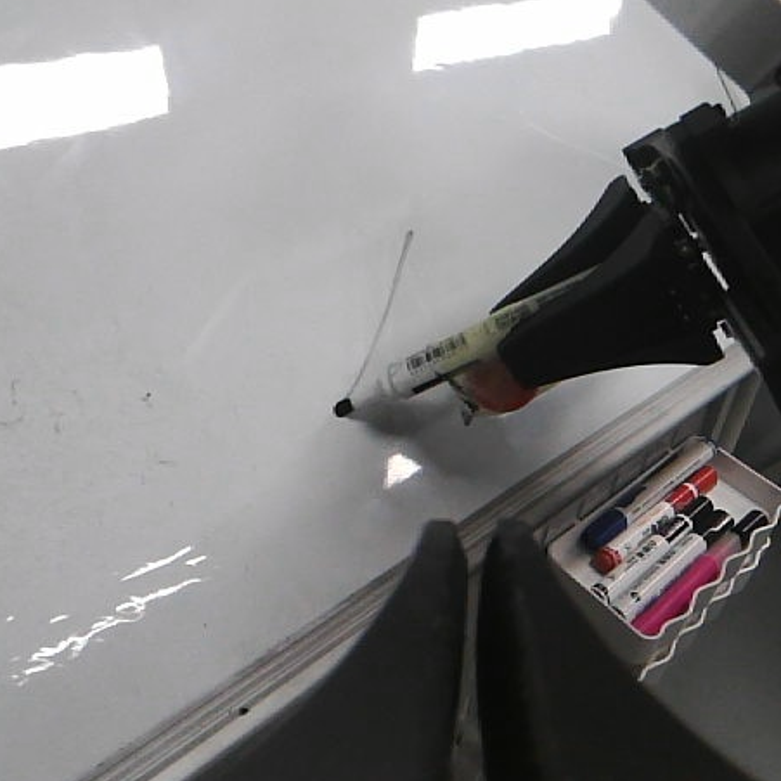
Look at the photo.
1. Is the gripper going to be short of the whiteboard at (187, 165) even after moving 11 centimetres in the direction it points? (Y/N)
Y
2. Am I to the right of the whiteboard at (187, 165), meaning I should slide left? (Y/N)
Y
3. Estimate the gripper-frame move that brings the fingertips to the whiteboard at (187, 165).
9.8 centimetres to the left, 2.4 centimetres up, 20.3 centimetres forward
